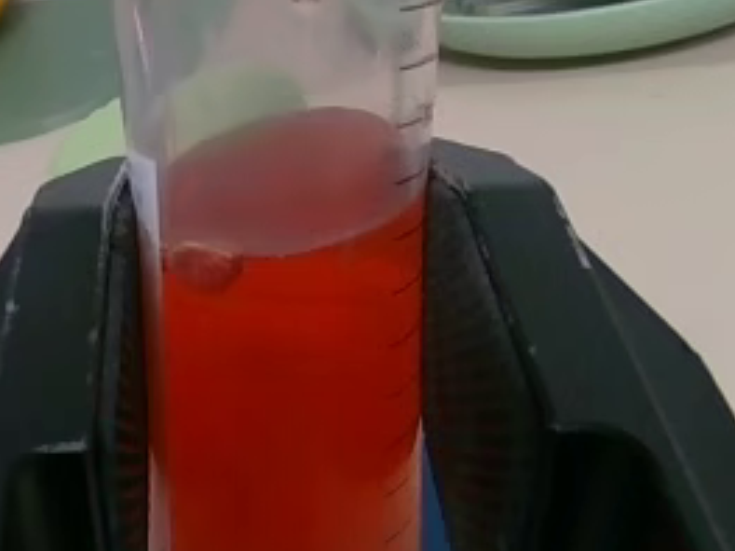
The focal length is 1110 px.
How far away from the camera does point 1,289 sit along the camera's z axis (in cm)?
7.6

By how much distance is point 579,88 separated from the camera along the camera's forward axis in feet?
1.317

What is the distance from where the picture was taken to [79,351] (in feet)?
0.230

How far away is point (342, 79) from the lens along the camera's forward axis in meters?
0.079

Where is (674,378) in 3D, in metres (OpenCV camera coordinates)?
(0.019, 0.006, 0.073)

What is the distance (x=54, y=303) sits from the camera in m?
0.074

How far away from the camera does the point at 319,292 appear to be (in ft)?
0.275

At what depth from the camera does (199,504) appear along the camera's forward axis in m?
0.093

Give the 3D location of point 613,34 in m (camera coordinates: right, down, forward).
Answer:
(0.085, -0.085, 0.402)

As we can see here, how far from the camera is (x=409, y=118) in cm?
8.3

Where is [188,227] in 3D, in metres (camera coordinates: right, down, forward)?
(-0.013, -0.004, 0.082)

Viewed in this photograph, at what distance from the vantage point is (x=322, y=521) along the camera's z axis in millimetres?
94
